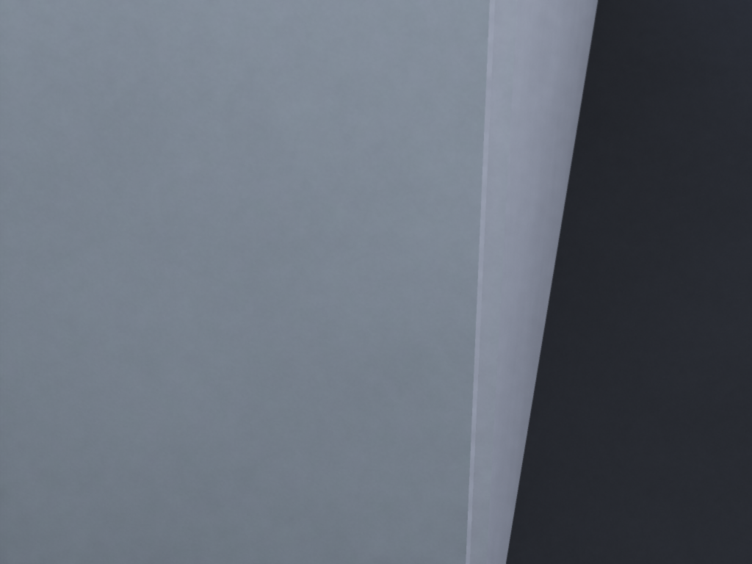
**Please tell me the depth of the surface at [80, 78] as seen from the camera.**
Its depth is about 10.2 inches.

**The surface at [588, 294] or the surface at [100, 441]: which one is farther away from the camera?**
The surface at [588, 294] is the more distant one.

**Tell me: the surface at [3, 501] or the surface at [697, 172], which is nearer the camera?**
Looks like the surface at [3, 501].

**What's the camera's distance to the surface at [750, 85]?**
That's 23.5 inches.

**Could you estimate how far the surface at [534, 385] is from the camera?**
Maybe 18.0 inches.

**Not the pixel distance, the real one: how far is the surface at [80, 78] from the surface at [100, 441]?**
roughly 3.4 inches

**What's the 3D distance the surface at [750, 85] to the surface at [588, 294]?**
Looks like 5.9 inches.

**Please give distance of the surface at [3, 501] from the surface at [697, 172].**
Close to 12.0 inches.

